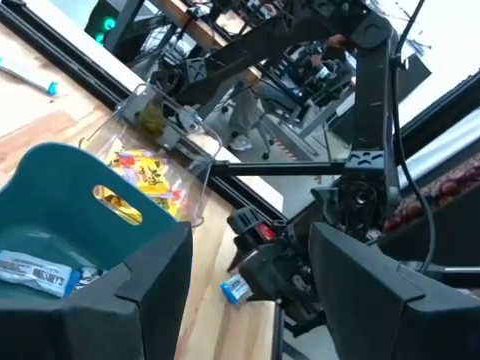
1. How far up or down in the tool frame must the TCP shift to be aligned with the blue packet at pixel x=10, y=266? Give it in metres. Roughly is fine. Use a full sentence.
The up/down move of the end effector in its own frame that lines it up with the blue packet at pixel x=10, y=266 is 0.13 metres down.
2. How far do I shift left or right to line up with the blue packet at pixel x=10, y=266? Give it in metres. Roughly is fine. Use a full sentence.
The side-to-side move that centers the gripper on the blue packet at pixel x=10, y=266 is 0.22 metres to the left.
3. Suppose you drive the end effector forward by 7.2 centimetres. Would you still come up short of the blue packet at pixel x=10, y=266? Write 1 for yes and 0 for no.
1
